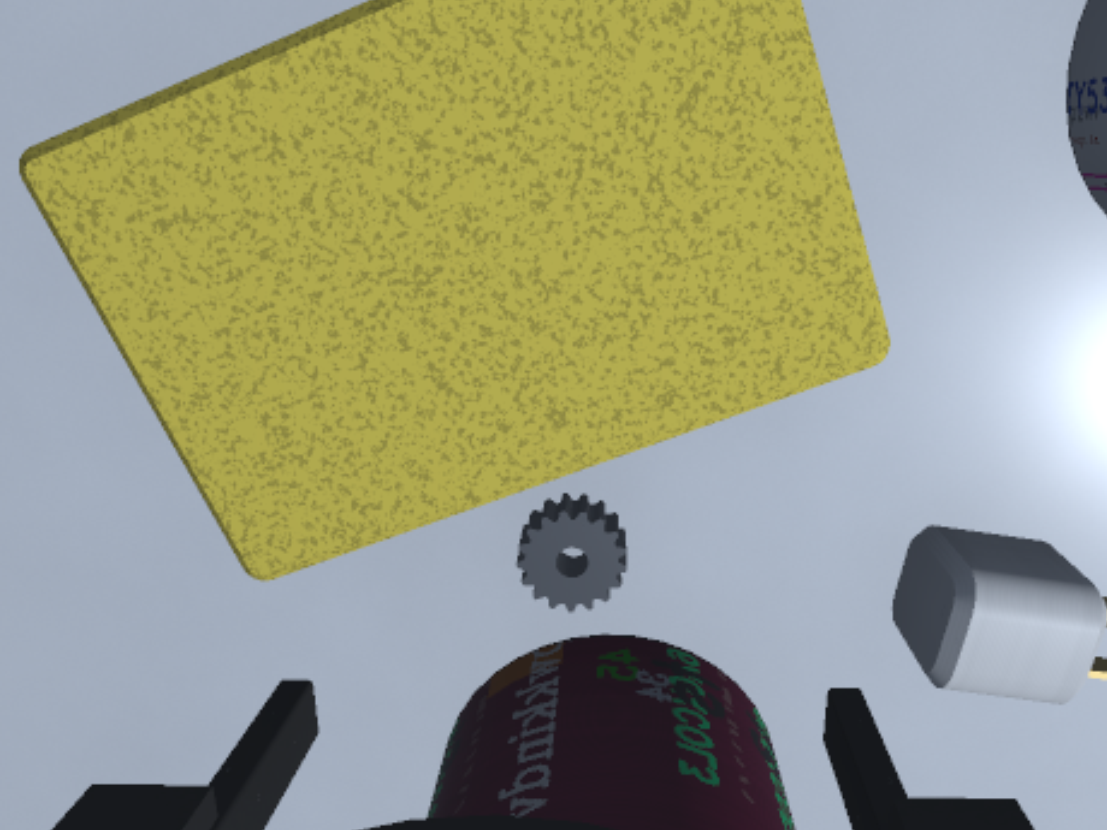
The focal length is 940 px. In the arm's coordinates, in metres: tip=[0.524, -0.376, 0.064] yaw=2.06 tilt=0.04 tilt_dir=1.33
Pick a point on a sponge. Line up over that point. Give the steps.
Sponge: at (472, 236)
Spot straight below the gripper: (577, 594)
Error right in the picture ≈ -0.013 m
Error up in the picture ≈ 0.076 m
Picture right, in the arm's axes = (cos(yaw), sin(yaw)) = (cos(2.06), sin(2.06)) = (-0.470, 0.883)
Picture up, in the arm's axes = (-sin(yaw), cos(yaw)) = (-0.883, -0.470)
Move = error right × picture right + error up × picture up = -0.013 × (-0.470, 0.883) + 0.076 × (-0.883, -0.470) = (-0.061, -0.047) m
Target = tip + move = (0.524, -0.376) + (-0.061, -0.047) = (0.463, -0.423) m
Length of the move = √((-0.061)² + (-0.047)²) = 0.077 m
Lined up to begin with (within 0.02 m)? 0.077 ≥ 0.02, so no
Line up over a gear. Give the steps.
Gear: at (564, 568)
Spot straight below the gripper: (577, 594)
Error right in the picture ≈ -0.003 m
Error up in the picture ≈ 0.009 m
Picture right, in the arm's axes = (cos(yaw), sin(yaw)) = (cos(2.06), sin(2.06)) = (-0.470, 0.883)
Picture up, in the arm's axes = (-sin(yaw), cos(yaw)) = (-0.883, -0.470)
Move = error right × picture right + error up × picture up = -0.003 × (-0.470, 0.883) + 0.009 × (-0.883, -0.470) = (-0.007, -0.007) m
Target = tip + move = (0.524, -0.376) + (-0.007, -0.007) = (0.517, -0.383) m
Length of the move = √((-0.007)² + (-0.007)²) = 0.010 m
Lined up to begin with (within 0.02 m)? 0.010 < 0.02, so yes
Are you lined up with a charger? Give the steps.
Charger: at (1009, 617)
Spot straight below the gripper: (577, 594)
Error right in the picture ≈ 0.076 m
Error up in the picture ≈ 0.011 m (measured parallel to the ground, though from here the point appears below the landing spot)
Picture right, in the arm's axes = (cos(yaw), sin(yaw)) = (cos(2.06), sin(2.06)) = (-0.470, 0.883)
Picture up, in the arm's axes = (-sin(yaw), cos(yaw)) = (-0.883, -0.470)
Move = error right × picture right + error up × picture up = 0.076 × (-0.470, 0.883) + 0.011 × (-0.883, -0.470) = (-0.045, 0.062) m
Target = tip + move = (0.524, -0.376) + (-0.045, 0.062) = (0.479, -0.314) m
Length of the move = √((-0.045)² + 0.062²) = 0.077 m
Lined up (within 0.02 m)? 0.077 ≥ 0.02, so no
